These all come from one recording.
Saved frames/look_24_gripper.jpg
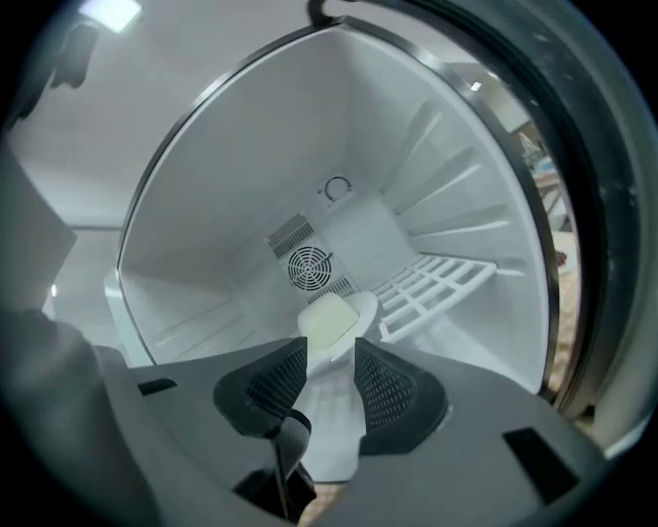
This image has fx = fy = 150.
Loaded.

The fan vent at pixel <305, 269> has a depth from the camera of twenty-eight centimetres.
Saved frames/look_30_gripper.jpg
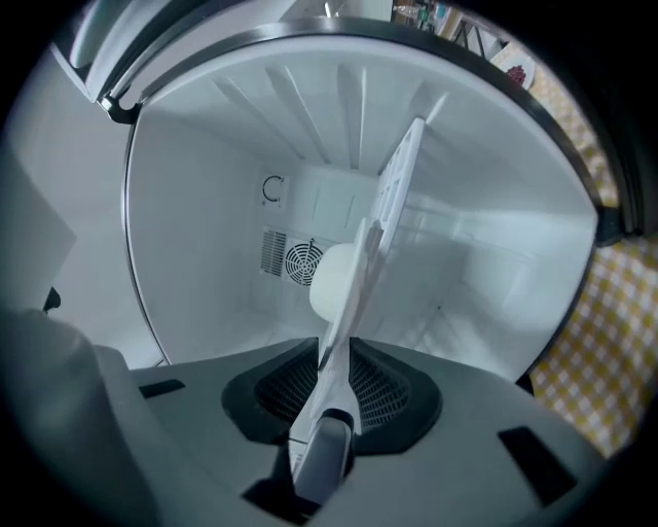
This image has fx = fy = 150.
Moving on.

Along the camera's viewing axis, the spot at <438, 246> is twenty-four centimetres out.
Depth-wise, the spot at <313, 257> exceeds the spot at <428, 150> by eighteen centimetres.
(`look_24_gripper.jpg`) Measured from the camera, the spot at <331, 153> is twenty-one centimetres away.
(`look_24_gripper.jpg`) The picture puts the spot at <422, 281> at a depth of fifteen centimetres.
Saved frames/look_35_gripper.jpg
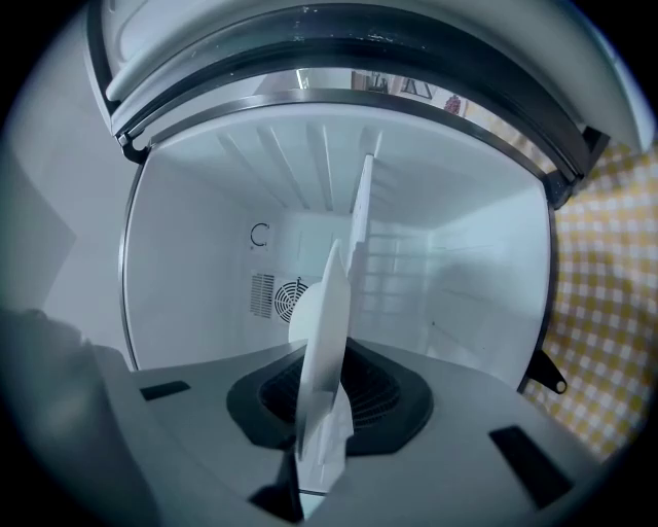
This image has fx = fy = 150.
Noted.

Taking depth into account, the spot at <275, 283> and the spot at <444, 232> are thirty-two centimetres apart.
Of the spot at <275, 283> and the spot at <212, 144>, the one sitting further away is the spot at <275, 283>.
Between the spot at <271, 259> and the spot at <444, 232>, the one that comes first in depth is the spot at <444, 232>.
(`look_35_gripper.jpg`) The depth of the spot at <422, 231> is twenty-six centimetres.
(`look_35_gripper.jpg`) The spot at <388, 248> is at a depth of twenty-seven centimetres.
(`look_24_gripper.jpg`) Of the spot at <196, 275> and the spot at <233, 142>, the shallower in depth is the spot at <233, 142>.
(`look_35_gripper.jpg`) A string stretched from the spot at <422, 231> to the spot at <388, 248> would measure eight centimetres.
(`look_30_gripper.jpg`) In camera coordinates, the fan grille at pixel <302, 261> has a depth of twenty-eight centimetres.
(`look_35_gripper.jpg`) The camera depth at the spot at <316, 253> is twenty-eight centimetres.
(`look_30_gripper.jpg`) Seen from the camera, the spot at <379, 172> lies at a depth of nineteen centimetres.
